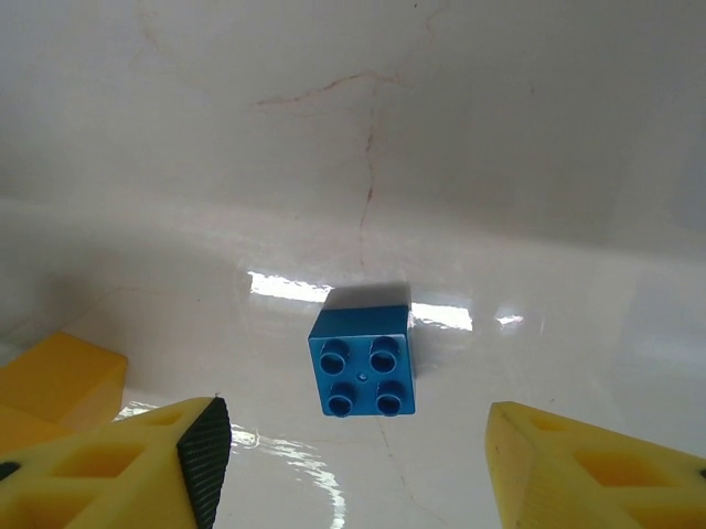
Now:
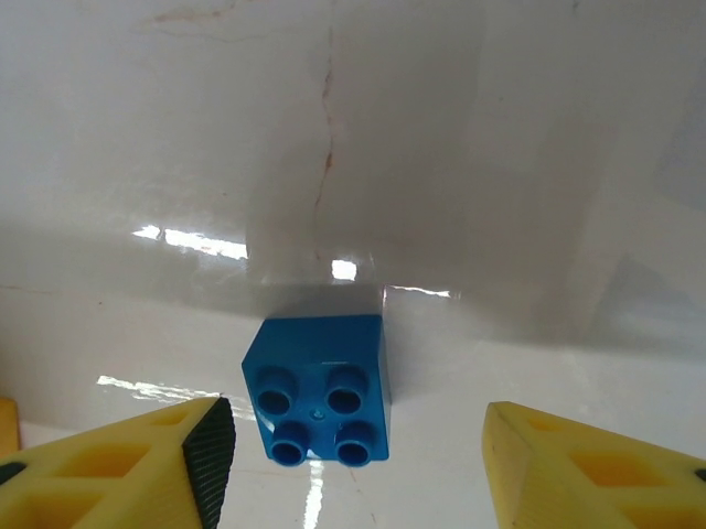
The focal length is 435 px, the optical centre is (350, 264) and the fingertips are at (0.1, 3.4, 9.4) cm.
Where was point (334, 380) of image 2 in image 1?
[375, 348]
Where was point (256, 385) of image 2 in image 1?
[318, 352]
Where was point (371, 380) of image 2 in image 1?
[402, 349]
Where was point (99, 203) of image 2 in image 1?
[205, 225]
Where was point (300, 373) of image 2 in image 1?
[351, 344]
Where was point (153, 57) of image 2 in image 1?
[253, 127]
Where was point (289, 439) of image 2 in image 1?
[342, 394]
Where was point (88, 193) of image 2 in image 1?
[198, 218]
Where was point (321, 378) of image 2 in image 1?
[366, 348]
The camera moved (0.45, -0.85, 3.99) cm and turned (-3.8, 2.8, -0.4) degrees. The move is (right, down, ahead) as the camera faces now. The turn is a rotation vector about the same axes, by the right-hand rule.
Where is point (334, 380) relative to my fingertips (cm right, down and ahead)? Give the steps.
Match in image 1: (375, 348)
Lens distortion: small
Corrected for the turn = (375, 348) rotated by (3.8, -2.8, 0.4) degrees = (353, 318)
Parallax in y = 318 - 380 = -62 px
Pixels from centre = 318 - 264 = 54 px
Depth = (focal length × move down - pixels from centre × move ahead) / parallax = (435 × (-0.85) - 54 × 3.99) / (-62) = (-369.75 - 215.46) / (-62) = -585.21 / (-62) = 9.4 cm
Right of the camera = (x - centre x) × depth / focal length = (334 - 350) × 9.4 / 435 = -0.3 cm
Down from the camera = (y - centre y) × depth / focal length = (380 - 264) × 9.4 / 435 = 2.5 cm
From the fingertips = (right, down, depth) - fingertips = (-0.3, 2.5, 9.4) - (0.1, 3.4, 9.4) = (-0.4, -0.9, 0.0) cm
Between the fingers? yes
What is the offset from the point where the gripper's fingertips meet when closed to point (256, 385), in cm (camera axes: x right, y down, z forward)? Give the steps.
Match in image 1: (318, 352)
Lens distortion: small
Corrected for the turn = (318, 352) rotated by (3.8, -2.8, 0.4) degrees = (296, 322)
Parallax in y = 322 - 385 = -63 px
Pixels from centre = 322 - 264 = 58 px
Depth = (focal length × move down - pixels from centre × move ahead) / parallax = (435 × (-0.85) - 58 × 3.99) / (-63) = (-369.75 - 231.42) / (-63) = -601.17 / (-63) = 9.5 cm
Right of the camera = (x - centre x) × depth / focal length = (256 - 350) × 9.5 / 435 = -2.1 cm
Down from the camera = (y - centre y) × depth / focal length = (385 - 264) × 9.5 / 435 = 2.6 cm
From the fingertips = (right, down, depth) - fingertips = (-2.1, 2.6, 9.5) - (0.1, 3.4, 9.4) = (-2.2, -0.8, 0.1) cm
Between the fingers? maybe
